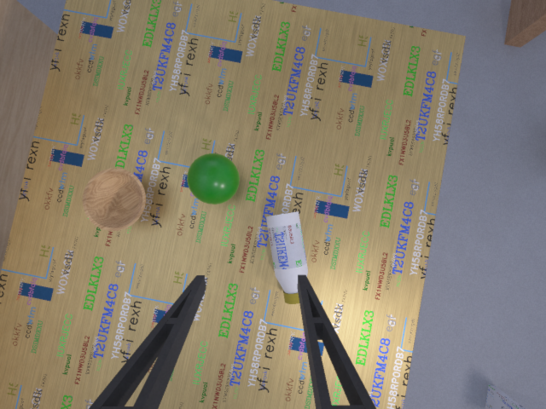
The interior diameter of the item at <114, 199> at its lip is 2.9 inches.
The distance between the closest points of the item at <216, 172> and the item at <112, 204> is 2.2 inches.
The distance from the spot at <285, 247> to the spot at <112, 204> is 9.8 inches.
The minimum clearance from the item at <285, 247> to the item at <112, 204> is 6.2 inches.
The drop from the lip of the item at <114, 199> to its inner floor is 1.4 inches.
